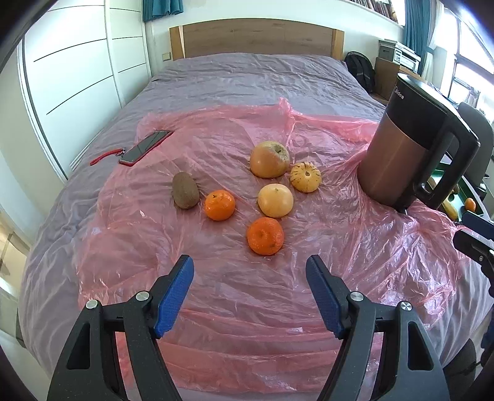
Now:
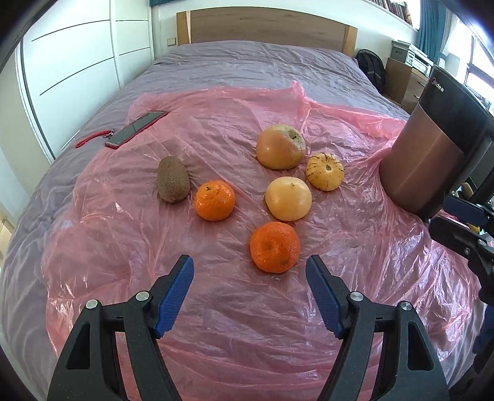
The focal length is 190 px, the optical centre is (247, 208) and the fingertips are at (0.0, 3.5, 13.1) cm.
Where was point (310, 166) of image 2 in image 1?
[293, 173]
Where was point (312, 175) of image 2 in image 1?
[295, 180]
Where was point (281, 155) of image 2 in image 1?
[268, 167]
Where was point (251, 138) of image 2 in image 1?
[246, 153]
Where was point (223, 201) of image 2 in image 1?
[226, 205]
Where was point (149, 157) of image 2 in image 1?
[163, 173]
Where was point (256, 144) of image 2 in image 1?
[249, 158]
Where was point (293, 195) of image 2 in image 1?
[277, 197]
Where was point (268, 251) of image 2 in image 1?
[260, 238]
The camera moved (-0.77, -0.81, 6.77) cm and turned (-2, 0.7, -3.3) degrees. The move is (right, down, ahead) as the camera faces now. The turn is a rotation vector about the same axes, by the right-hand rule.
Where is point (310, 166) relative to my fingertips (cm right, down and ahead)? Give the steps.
Match in image 1: (293, 173)
Lens distortion: too large to triangulate
Depth by eye ≈ 23.3 cm
Right of the camera ≈ 8.2 cm
Down from the camera ≈ -5.4 cm
Offset = (right, down, depth) − fingertips = (8.2, -5.4, 23.3) − (0.0, 3.5, 13.1) = (8.2, -8.9, 10.2) cm
Would closing now pinch that exact spot? no
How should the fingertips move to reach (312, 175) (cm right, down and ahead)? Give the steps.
Match in image 1: (295, 180)
Lens distortion: too large to triangulate
Depth by eye ≈ 23.1 cm
Right of the camera ≈ 8.4 cm
Down from the camera ≈ -4.2 cm
Offset = (right, down, depth) − fingertips = (8.4, -4.2, 23.1) − (0.0, 3.5, 13.1) = (8.4, -7.7, 10.0) cm
Would closing now pinch that exact spot? no
